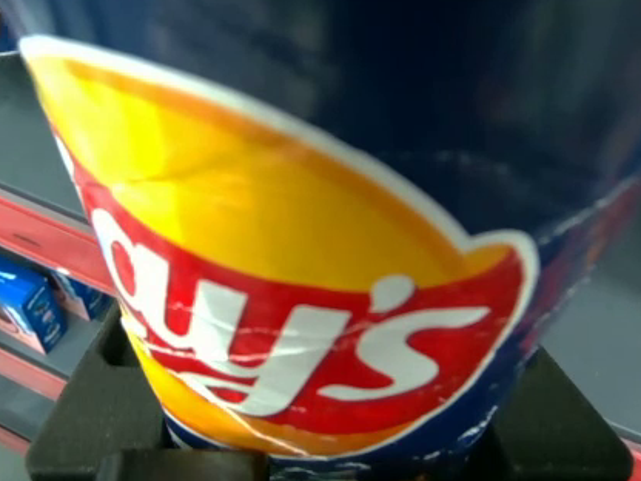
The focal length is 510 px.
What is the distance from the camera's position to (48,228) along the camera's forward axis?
0.34m

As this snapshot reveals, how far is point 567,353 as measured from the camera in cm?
33.0

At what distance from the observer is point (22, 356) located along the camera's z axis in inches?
25.93

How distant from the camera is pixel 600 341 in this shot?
339mm

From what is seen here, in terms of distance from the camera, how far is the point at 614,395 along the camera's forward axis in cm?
32.1

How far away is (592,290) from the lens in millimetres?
356

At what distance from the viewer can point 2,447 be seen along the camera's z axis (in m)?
1.00

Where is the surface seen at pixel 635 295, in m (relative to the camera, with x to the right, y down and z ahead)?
(0.209, 0.036, 0.361)

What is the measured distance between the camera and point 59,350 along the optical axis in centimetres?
66.4

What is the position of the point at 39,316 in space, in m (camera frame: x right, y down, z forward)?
(-0.368, 0.100, 0.623)

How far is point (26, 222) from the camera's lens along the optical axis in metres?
0.35
